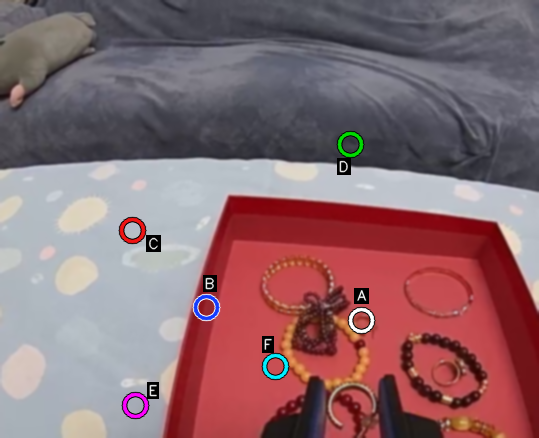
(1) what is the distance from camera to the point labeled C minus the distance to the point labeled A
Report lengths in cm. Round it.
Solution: about 9 cm
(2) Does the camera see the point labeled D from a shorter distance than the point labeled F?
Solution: no
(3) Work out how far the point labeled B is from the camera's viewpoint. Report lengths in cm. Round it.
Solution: about 26 cm
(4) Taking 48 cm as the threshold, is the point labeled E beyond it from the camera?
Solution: no
